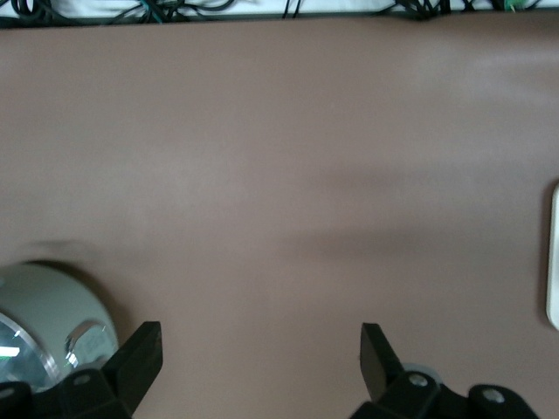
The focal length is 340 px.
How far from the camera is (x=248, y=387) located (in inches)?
19.35

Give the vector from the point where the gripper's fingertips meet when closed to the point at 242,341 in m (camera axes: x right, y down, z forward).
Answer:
(-0.047, 0.123, 0.321)

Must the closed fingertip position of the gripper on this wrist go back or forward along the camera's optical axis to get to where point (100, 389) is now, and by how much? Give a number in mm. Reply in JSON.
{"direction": "back", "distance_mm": 61}

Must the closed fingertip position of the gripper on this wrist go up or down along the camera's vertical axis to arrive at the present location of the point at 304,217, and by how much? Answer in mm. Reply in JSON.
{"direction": "up", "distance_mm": 56}

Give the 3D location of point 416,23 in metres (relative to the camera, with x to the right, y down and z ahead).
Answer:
(0.179, -0.254, 0.449)

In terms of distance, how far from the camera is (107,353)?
0.42 metres

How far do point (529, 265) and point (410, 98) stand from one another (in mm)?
291

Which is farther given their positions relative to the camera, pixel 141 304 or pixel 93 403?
pixel 141 304

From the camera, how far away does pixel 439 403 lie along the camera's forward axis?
98mm

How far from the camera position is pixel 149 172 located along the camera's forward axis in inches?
18.30

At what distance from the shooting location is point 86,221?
0.47 m

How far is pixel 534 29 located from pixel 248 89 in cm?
38.9

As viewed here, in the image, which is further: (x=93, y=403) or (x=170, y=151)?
(x=170, y=151)

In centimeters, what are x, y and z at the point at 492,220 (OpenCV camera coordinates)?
(29.4, 1.0, 47.0)

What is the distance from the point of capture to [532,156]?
1.518 ft

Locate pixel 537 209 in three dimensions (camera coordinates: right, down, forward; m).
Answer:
(0.357, -0.005, 0.469)

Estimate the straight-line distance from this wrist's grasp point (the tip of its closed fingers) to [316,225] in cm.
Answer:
31.5

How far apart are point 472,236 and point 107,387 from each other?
1.603 feet

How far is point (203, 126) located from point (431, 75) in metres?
0.32

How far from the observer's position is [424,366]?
0.49 meters

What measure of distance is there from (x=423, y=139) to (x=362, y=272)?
202 millimetres

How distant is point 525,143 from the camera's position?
18.16 inches

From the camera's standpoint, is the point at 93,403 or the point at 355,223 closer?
the point at 93,403

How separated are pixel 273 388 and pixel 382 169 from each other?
351mm

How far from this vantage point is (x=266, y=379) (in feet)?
1.61
